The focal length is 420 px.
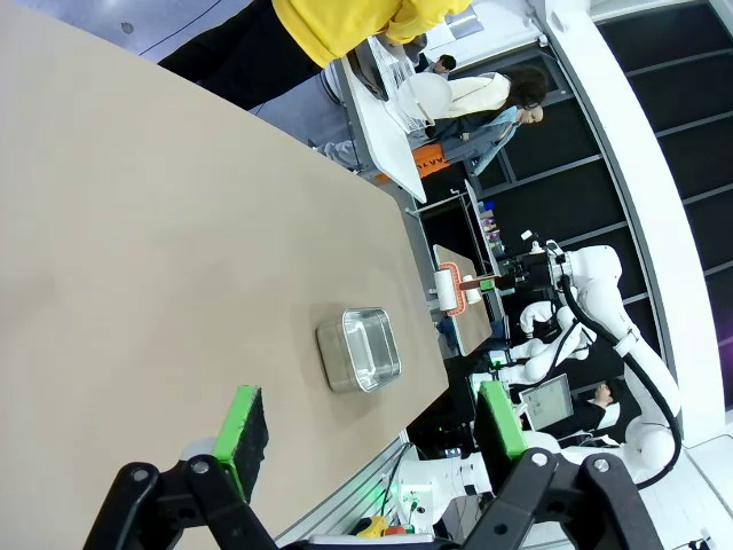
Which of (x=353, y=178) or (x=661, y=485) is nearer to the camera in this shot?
(x=353, y=178)

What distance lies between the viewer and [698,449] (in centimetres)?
326.3

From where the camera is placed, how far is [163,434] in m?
0.328

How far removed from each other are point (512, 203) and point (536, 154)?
1.963 ft

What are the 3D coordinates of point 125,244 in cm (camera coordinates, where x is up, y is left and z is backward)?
(3.5, 22.9, -35.2)

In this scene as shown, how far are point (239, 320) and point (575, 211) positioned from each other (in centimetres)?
421.8

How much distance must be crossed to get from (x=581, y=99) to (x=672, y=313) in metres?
2.444

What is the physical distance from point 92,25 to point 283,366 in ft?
5.711

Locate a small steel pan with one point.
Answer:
(359, 350)

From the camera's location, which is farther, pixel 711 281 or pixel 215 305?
pixel 711 281

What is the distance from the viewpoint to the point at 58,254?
28.2cm

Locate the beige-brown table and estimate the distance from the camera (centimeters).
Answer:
(139, 228), 37.3 centimeters

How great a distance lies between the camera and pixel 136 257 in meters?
0.362

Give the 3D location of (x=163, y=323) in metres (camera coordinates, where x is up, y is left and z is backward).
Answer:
(-0.041, 0.196, -0.370)

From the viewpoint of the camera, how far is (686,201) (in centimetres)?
331.9

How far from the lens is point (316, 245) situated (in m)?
0.706

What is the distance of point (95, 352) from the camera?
0.958ft

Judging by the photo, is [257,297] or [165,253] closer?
[165,253]

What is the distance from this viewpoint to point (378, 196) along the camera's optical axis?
3.615 ft
